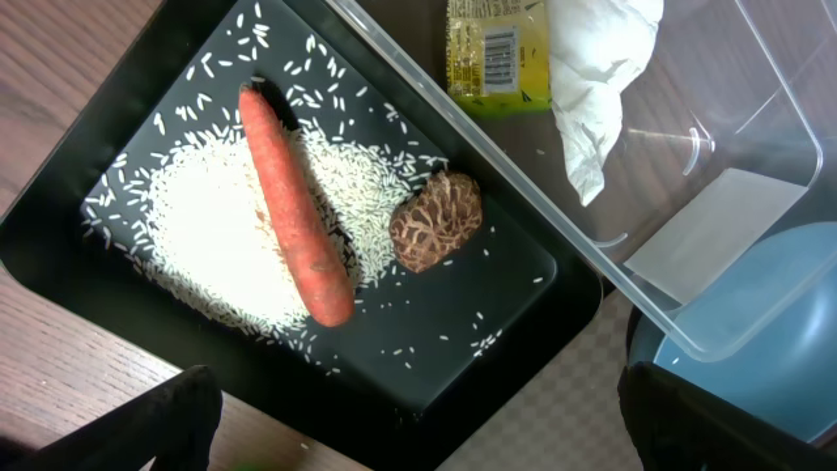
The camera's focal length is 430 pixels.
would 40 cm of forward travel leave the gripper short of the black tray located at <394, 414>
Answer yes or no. no
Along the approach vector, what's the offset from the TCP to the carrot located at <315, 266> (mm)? 127
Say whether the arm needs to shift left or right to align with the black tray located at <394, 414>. left
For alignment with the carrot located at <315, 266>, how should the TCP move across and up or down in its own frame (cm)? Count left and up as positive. (5.6, -4.3)
